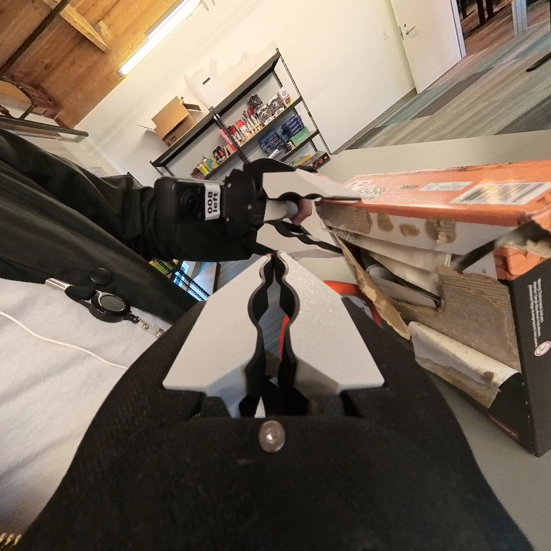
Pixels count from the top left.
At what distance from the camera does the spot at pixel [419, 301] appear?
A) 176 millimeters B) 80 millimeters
A
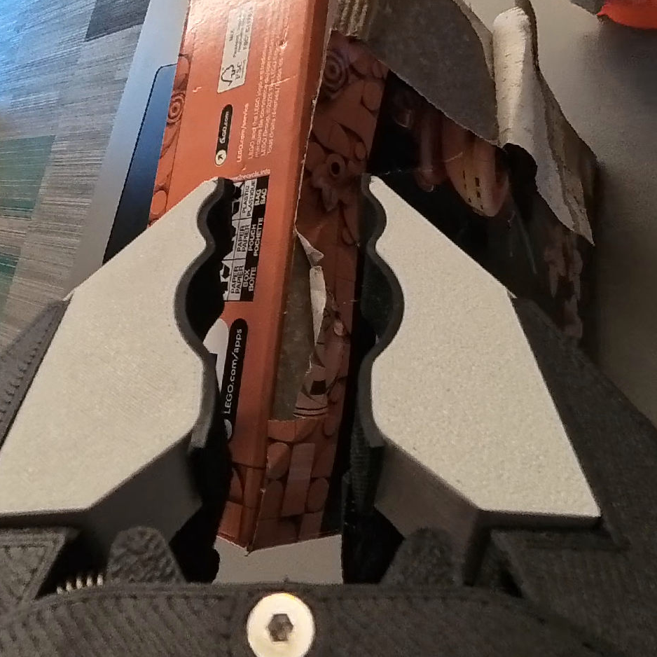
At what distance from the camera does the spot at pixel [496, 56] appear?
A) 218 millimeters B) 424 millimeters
A
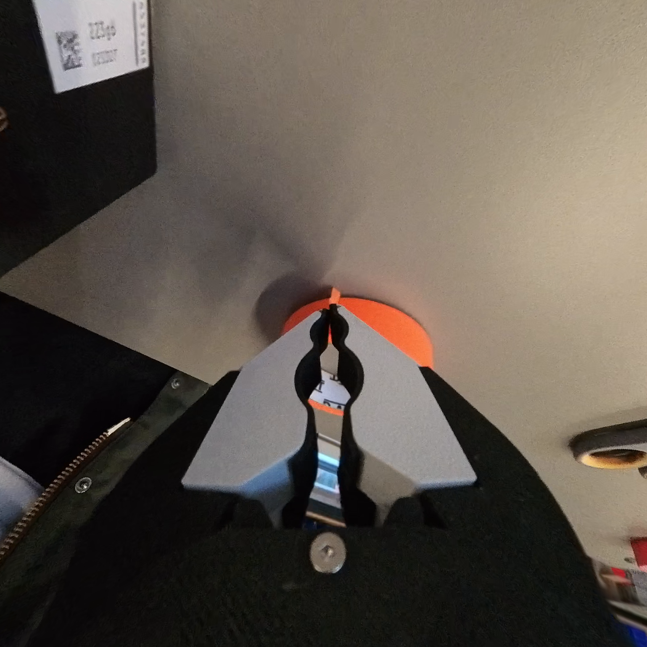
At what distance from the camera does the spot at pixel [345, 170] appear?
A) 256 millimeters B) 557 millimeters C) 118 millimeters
C
